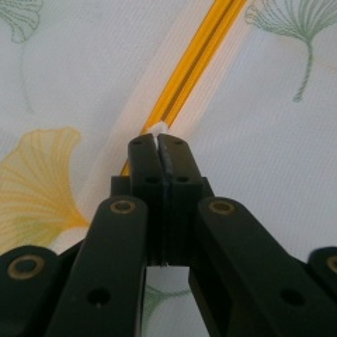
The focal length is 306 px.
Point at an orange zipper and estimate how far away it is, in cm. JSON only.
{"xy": [195, 64], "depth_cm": 12.5}
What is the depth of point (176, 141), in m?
0.10
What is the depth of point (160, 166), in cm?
8.6
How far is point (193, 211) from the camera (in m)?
0.08
